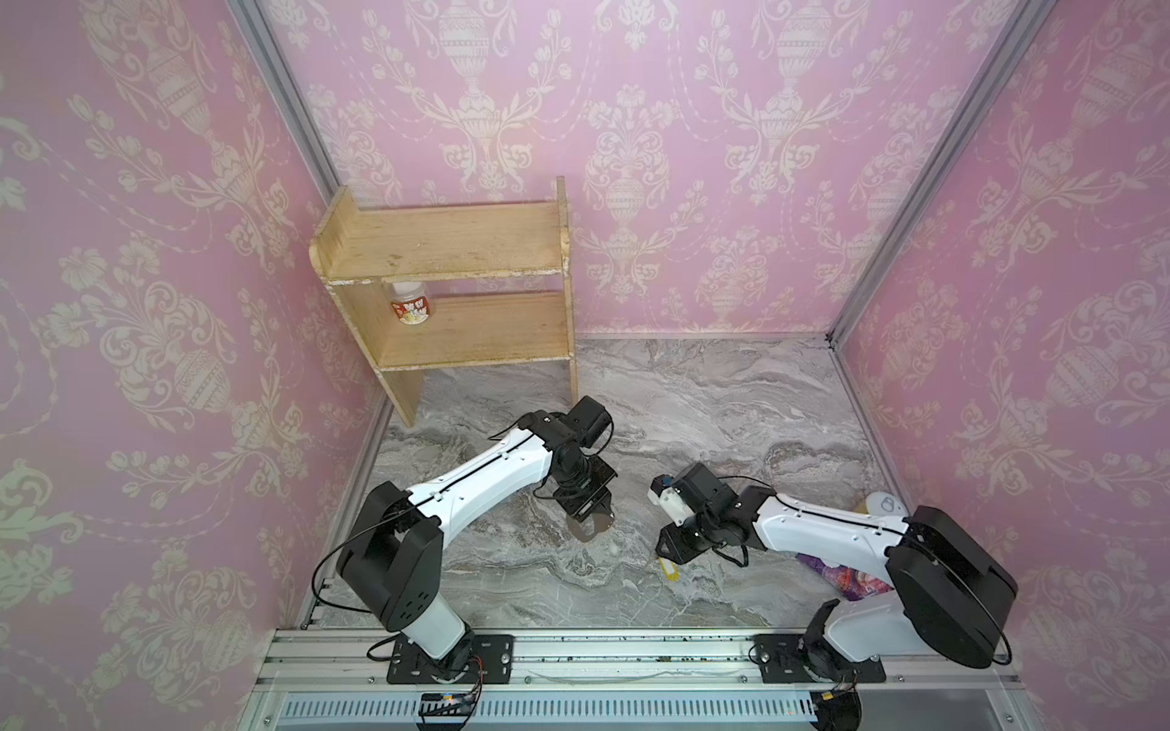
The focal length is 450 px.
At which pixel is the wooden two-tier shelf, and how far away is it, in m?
(460, 331), 0.955 m
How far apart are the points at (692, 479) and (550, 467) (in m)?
0.231
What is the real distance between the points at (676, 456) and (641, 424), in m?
0.111
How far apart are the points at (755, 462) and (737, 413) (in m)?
0.132
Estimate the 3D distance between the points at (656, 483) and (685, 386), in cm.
38.1
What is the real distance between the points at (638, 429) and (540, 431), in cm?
48.2
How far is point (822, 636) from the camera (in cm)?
63.8
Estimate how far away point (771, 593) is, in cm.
81.7
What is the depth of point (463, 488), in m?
0.493
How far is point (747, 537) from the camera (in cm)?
63.0
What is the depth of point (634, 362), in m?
1.187
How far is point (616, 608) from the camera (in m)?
0.802
